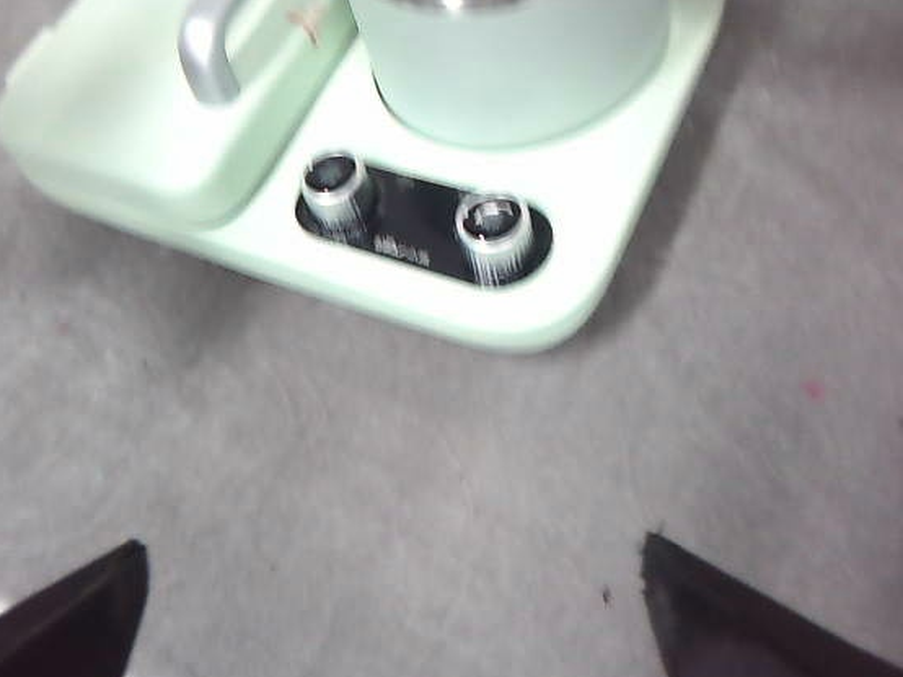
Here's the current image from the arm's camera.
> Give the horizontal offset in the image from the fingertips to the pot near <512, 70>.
Approximately 5.0 cm to the right.
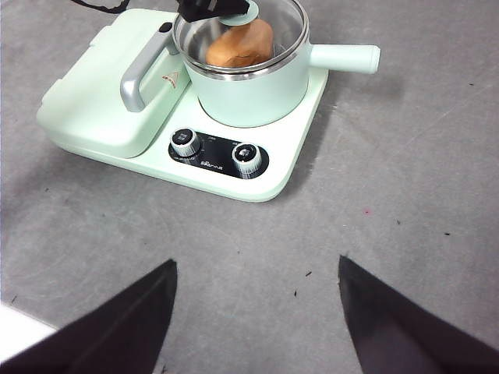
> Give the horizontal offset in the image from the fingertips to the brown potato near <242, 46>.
Approximately 1.5 cm to the left.
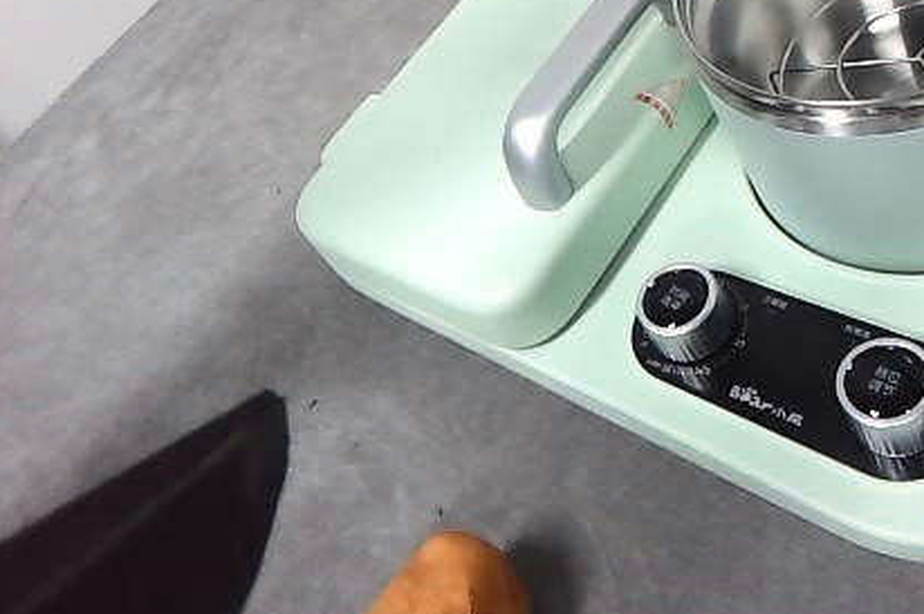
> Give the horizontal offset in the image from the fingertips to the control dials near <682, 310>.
Approximately 2.8 cm to the right.
